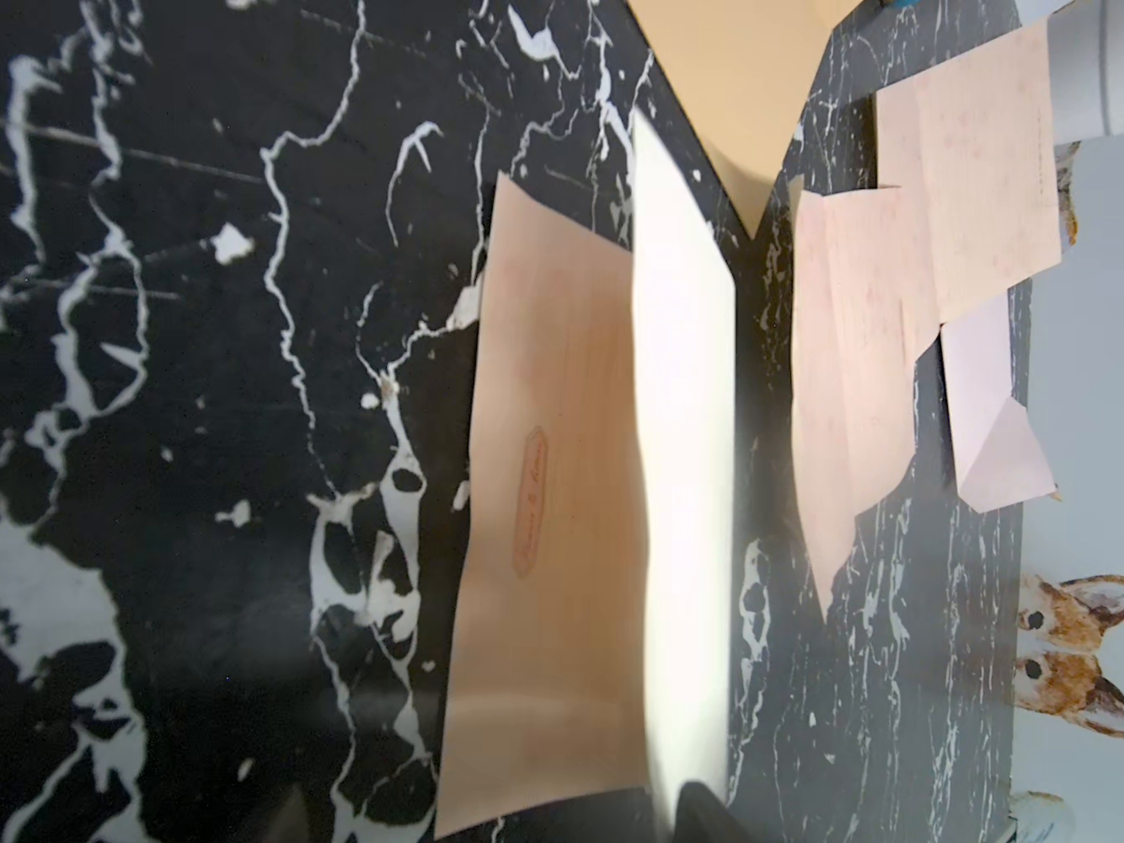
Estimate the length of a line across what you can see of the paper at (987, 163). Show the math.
Physical span ≈ 14.6 cm
Edge pixels: (943, 63), (1035, 272)
Span in the image = √((1035 − 943)² + (272 − 63)²) = 228 px
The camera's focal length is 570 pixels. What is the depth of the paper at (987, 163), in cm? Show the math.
Distance = focal length × physical span / span in the image = 570 × 14.6 / 228 = 36.5 cm
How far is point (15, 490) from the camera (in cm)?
7.8
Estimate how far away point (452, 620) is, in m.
0.125
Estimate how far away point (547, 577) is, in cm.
14.2
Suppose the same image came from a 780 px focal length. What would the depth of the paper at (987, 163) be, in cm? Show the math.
Distance = focal length × physical span / span in the image = 780 × 14.6 / 228 = 49.9 cm
